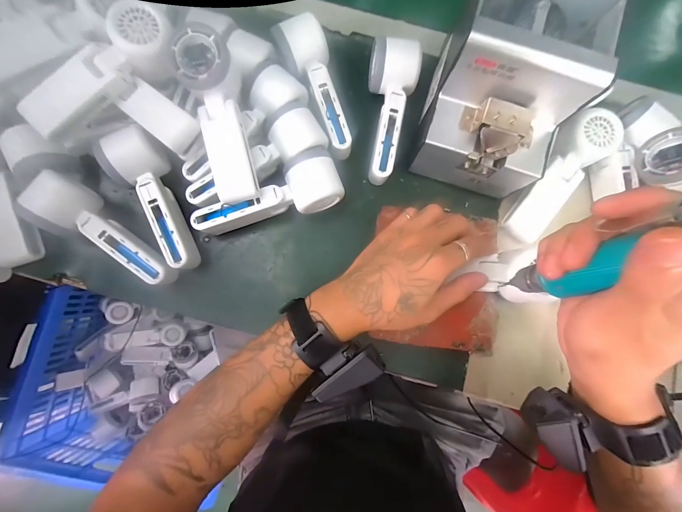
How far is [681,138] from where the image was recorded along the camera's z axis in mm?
306

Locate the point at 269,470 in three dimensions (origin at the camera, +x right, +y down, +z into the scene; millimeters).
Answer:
(-89, 267, 375)

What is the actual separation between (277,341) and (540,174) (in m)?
0.301

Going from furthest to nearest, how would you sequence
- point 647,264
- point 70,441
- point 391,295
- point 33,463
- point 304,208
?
point 70,441 → point 33,463 → point 304,208 → point 391,295 → point 647,264

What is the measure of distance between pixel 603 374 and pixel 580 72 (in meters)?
0.232

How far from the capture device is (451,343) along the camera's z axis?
31.4 centimetres

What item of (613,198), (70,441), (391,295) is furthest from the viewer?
(70,441)

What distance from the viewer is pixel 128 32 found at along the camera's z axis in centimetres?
28.2

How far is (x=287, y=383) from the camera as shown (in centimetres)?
26.5

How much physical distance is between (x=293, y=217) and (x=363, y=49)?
232 millimetres

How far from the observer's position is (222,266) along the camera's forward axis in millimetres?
357

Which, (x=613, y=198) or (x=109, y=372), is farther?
(x=109, y=372)

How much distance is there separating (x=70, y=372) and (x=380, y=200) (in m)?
0.790

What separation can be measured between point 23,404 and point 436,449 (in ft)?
2.535

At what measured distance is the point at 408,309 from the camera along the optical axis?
261mm

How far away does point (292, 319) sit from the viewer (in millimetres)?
274

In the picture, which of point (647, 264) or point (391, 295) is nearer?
point (647, 264)

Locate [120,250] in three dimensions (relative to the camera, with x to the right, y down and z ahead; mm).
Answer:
(-230, -6, 314)

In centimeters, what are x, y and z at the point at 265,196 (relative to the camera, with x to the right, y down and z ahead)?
(-8.1, -6.4, 32.3)

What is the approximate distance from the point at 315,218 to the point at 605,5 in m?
0.326

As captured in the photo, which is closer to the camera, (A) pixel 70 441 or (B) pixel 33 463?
(B) pixel 33 463

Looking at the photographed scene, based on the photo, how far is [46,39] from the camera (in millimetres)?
287

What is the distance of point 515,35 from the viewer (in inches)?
9.51
